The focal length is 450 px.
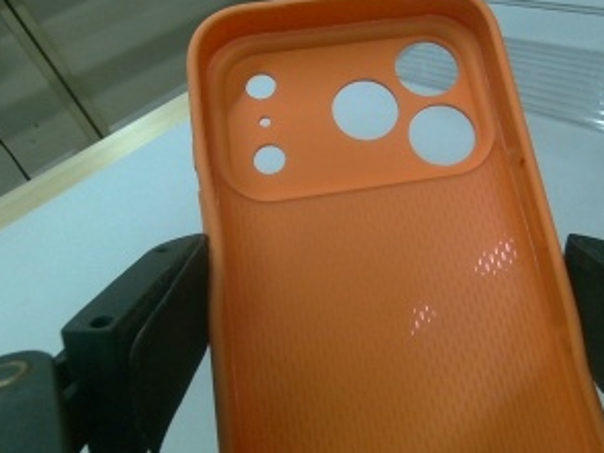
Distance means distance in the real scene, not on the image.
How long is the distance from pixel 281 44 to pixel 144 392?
7.9 centimetres

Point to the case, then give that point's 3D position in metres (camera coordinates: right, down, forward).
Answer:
(390, 240), at (0.019, 0.003, 0.093)

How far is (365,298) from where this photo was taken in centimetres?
9.0

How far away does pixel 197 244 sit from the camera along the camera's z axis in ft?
0.287

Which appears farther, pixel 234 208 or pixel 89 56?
pixel 89 56

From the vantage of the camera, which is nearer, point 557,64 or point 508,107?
point 508,107

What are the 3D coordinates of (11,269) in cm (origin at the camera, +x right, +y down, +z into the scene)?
(-19.7, 2.9, 32.1)

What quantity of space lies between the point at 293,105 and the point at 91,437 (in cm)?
7.4

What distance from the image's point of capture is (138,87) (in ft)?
4.897

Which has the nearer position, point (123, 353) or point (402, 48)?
point (123, 353)

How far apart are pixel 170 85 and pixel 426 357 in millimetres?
1627

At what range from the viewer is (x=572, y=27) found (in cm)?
35.7

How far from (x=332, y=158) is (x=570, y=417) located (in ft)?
0.231

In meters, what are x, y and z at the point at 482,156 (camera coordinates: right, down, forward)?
(0.040, -0.015, 0.095)

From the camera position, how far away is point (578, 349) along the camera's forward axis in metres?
0.079

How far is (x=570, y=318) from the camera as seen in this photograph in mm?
81

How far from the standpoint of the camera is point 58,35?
4.281 feet

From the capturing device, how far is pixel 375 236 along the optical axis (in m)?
0.093
